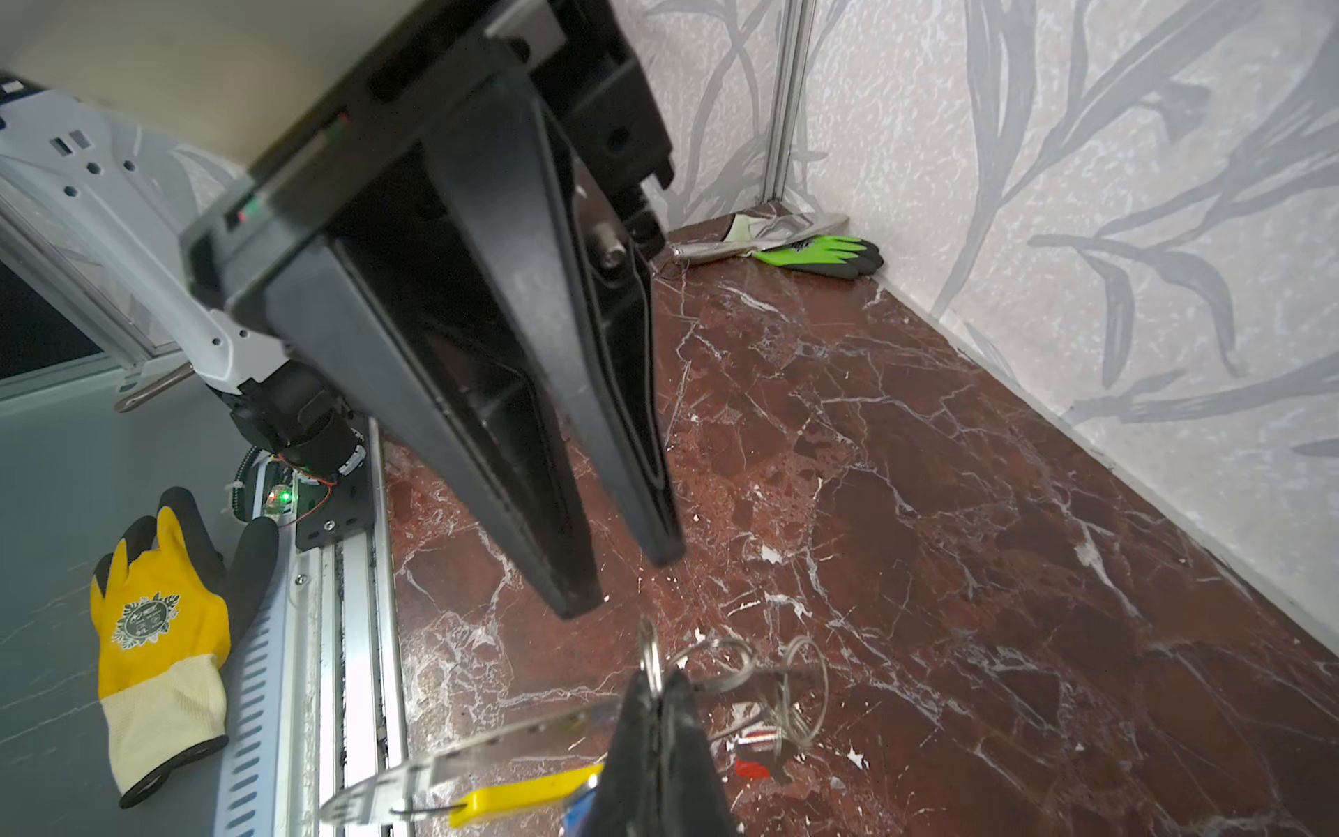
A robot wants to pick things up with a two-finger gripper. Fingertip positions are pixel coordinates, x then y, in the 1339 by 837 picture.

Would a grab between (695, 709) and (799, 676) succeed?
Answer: Yes

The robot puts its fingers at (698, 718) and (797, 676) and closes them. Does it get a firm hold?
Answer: Yes

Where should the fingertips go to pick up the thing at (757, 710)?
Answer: [[697, 720], [796, 671]]

